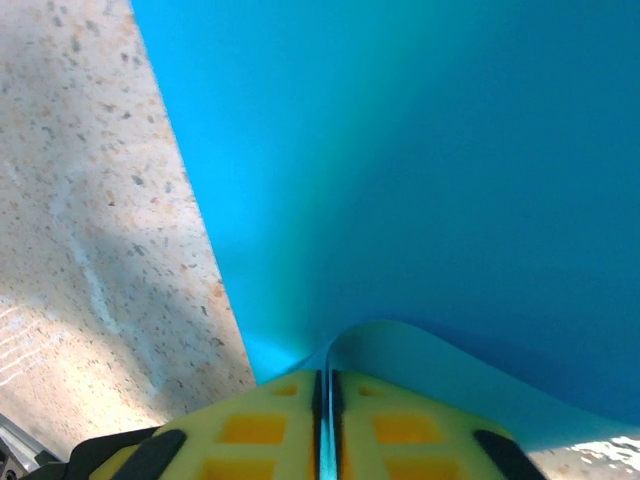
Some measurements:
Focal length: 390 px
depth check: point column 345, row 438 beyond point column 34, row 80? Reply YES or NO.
NO.
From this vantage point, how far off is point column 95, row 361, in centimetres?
19.7 cm.
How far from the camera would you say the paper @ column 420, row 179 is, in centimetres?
6.5 cm.
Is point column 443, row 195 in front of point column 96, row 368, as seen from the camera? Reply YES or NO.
YES.
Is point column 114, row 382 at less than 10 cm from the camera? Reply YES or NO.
NO.
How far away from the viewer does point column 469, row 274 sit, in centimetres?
6.6 cm.
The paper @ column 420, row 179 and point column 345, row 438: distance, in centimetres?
4.3 cm.
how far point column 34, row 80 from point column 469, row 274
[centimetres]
13.0 cm.
